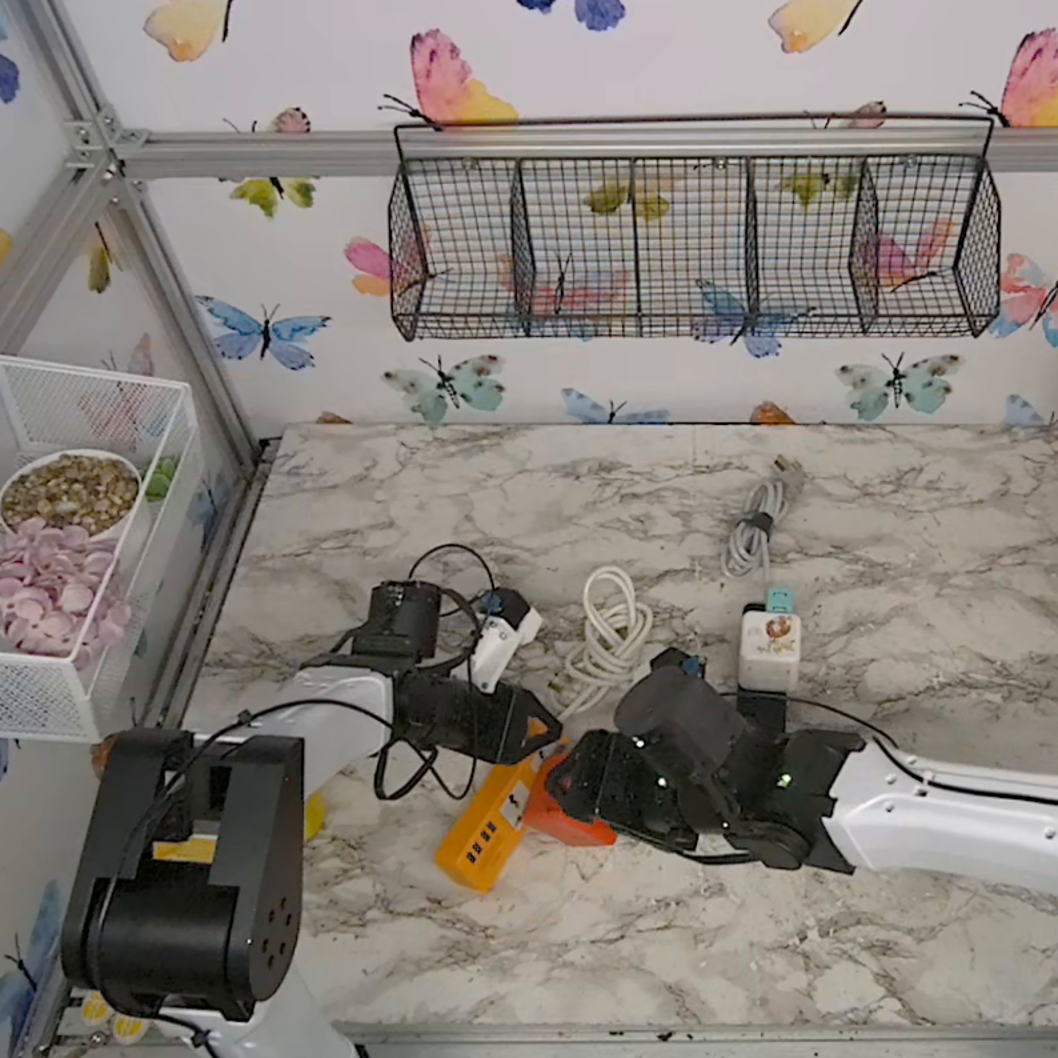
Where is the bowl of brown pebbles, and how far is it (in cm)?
(67, 488), 71.3 cm
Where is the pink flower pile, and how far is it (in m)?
(44, 590), 0.629 m
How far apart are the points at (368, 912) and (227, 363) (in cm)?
65.6
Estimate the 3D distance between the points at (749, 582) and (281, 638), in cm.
50.1
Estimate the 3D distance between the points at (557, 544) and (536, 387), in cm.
22.1
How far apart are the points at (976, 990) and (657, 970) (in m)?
0.266
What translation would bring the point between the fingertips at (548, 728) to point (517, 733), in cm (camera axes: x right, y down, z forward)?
-1.6, -1.0, -8.0
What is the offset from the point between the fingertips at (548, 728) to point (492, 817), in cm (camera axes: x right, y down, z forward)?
-3.9, 6.4, -7.6
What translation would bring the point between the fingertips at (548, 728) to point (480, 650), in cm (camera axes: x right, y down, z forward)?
-4.8, -8.2, -8.4
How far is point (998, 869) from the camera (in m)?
0.538
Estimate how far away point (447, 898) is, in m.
0.882
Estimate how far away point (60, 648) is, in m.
0.634
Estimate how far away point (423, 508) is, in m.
1.172
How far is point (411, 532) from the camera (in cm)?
115.0
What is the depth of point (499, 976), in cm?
84.5
